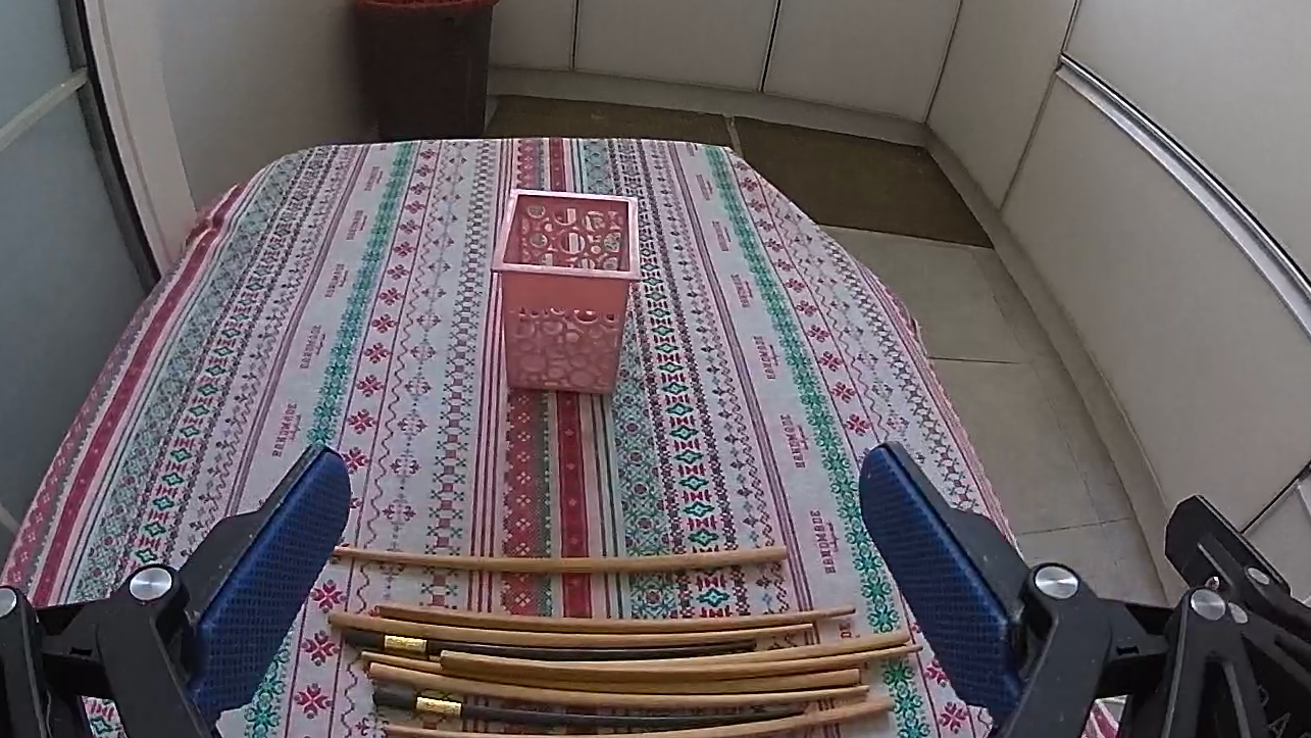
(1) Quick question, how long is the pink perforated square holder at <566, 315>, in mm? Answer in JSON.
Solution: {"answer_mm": 120}
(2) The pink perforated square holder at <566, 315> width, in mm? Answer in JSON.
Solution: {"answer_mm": 68}
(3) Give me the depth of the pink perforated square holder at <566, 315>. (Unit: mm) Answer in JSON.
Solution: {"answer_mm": 344}
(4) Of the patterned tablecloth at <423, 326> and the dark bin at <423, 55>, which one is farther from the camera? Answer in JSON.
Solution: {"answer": "dark bin"}
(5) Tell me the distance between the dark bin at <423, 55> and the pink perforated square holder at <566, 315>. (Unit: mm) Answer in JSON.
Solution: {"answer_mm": 789}
